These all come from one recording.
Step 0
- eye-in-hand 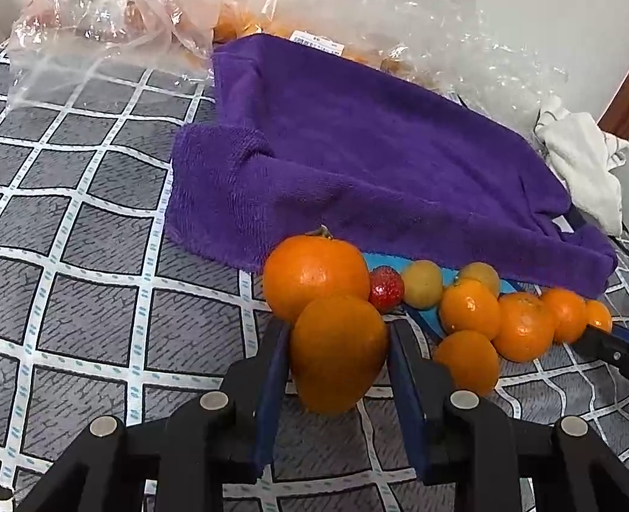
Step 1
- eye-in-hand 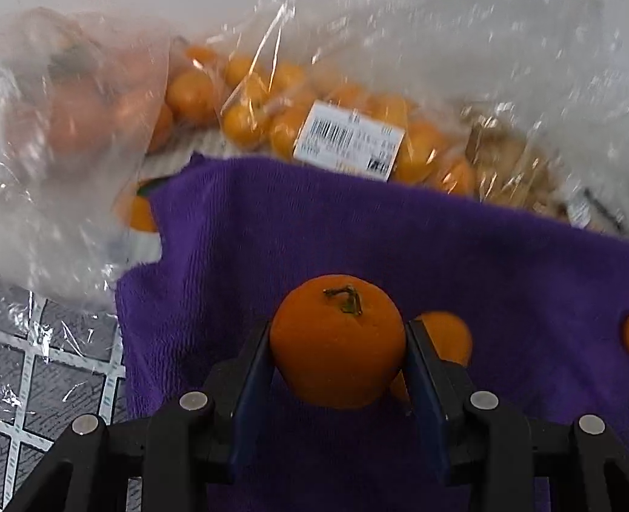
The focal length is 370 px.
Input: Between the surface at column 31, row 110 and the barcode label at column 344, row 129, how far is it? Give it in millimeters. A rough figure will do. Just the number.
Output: 174
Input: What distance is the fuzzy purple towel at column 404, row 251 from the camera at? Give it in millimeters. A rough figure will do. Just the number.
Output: 182
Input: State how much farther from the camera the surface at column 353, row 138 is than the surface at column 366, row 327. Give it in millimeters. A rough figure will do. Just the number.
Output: 105
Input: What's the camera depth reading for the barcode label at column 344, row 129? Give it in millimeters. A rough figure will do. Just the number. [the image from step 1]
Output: 206
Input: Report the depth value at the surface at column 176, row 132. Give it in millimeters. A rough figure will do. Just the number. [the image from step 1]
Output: 220
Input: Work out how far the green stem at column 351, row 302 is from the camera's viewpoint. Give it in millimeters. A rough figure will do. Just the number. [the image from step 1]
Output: 104
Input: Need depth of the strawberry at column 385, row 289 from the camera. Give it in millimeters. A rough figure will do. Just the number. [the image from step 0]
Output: 167
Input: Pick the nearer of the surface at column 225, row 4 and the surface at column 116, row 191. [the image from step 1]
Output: surface at column 116, row 191
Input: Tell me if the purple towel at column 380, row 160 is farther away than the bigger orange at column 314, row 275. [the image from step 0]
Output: yes
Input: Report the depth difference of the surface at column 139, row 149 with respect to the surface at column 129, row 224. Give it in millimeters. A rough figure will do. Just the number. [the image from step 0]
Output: 32
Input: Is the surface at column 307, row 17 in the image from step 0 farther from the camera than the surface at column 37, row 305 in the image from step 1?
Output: yes
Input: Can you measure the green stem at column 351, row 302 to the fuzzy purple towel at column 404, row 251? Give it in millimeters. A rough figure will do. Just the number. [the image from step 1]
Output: 87
